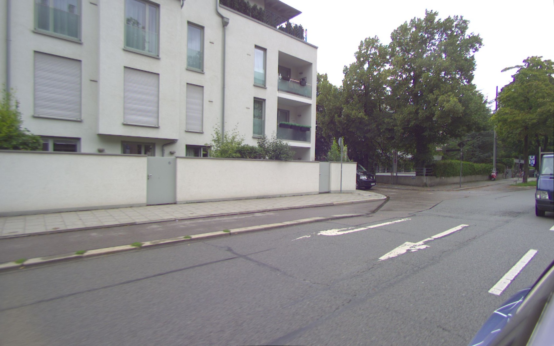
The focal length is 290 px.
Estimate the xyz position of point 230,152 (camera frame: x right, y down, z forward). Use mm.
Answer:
(-1718, -682, 11545)

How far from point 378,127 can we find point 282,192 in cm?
1617

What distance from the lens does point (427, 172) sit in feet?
83.8

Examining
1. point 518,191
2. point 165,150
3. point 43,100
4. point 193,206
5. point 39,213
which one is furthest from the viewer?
point 518,191

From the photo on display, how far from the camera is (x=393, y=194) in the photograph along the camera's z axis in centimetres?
1699

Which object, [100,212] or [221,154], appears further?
[221,154]

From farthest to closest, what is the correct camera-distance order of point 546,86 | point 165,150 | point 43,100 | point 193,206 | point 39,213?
point 546,86 → point 165,150 → point 43,100 → point 193,206 → point 39,213

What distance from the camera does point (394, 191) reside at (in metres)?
18.8

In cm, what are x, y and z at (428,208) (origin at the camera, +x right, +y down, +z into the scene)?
(616, 147, 1141)

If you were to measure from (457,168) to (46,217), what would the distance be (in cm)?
3121

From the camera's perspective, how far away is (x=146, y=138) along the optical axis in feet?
41.5

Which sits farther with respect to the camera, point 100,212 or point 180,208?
point 180,208

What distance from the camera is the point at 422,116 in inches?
854

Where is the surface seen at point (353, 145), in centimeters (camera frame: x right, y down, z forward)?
(788, -227, 2816)

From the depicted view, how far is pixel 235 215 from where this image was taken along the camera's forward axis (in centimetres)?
861

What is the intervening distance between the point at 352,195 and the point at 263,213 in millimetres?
7012

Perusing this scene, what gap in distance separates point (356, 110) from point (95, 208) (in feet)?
68.5

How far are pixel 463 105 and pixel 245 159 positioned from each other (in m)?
17.1

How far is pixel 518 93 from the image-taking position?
26402mm

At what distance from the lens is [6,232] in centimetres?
577

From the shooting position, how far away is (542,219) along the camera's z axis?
8747 millimetres

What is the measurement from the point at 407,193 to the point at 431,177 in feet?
27.3

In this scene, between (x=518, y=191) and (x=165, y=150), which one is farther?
(x=518, y=191)
